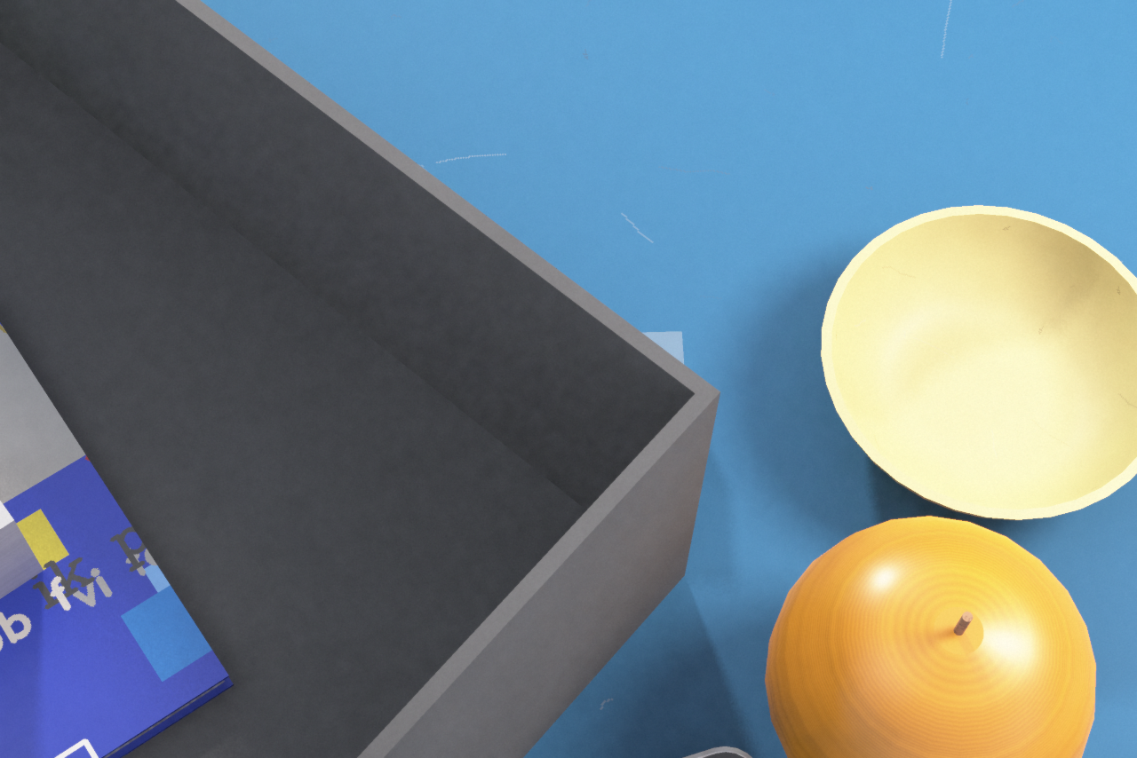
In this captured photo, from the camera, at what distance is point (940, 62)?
60.4cm

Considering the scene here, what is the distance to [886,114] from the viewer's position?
59.5cm

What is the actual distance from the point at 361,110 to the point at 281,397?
0.108 m

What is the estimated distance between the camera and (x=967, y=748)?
42.9 centimetres

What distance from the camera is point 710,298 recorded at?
1.847 ft

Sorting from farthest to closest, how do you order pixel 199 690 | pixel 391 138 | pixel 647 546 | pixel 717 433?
pixel 391 138 → pixel 717 433 → pixel 199 690 → pixel 647 546

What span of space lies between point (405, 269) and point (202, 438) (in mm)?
93

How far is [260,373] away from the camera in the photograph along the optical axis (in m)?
0.546

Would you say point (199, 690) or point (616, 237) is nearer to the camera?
point (199, 690)

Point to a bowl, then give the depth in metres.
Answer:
[988,361], 0.550 metres

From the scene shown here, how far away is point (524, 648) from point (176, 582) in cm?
14.2

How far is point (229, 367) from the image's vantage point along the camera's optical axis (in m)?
0.547

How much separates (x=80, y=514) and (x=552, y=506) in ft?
0.442

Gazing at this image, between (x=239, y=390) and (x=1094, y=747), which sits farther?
(x=239, y=390)

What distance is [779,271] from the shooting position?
568mm

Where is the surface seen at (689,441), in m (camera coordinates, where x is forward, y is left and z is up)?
(0.421, -0.028, -0.015)

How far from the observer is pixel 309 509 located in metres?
0.527

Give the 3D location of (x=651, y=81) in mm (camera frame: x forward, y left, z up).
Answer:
(600, -28, 99)
